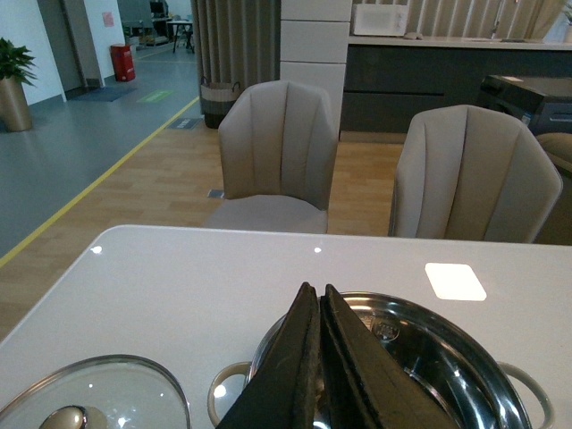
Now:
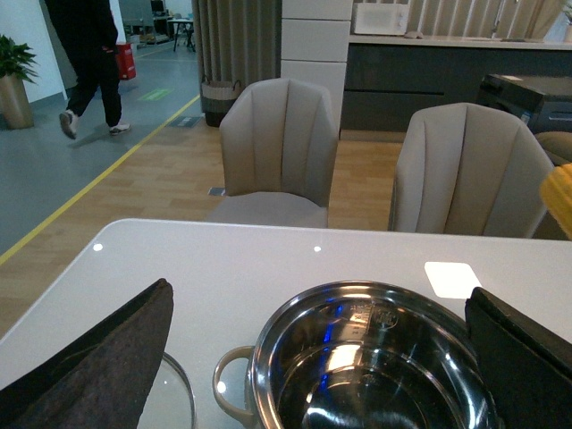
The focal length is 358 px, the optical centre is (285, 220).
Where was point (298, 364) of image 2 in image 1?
hidden
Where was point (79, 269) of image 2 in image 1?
[75, 277]
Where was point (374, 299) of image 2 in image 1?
[374, 311]
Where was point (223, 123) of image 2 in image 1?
[222, 126]
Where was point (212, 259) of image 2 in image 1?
[209, 266]
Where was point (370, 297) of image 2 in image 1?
[371, 309]
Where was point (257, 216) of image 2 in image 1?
[257, 220]
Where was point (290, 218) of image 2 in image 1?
[290, 221]
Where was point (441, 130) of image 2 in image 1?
[441, 133]
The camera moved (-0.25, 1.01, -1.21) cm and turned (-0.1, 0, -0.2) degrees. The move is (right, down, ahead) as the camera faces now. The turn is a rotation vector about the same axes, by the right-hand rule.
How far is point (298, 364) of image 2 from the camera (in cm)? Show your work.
Same point in image 1: hidden, so can't triangulate
Depth by eye ≈ 39.2 cm
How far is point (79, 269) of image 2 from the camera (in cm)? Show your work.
Same point in image 1: (75, 277)
Lens distortion: small
Corrected for the turn = (75, 277) rotated by (0.1, 0, 0.2) degrees = (75, 276)
Disparity in y = 276 - 269 = 7 px, too small to triangulate
Depth by eye ≈ 66.1 cm
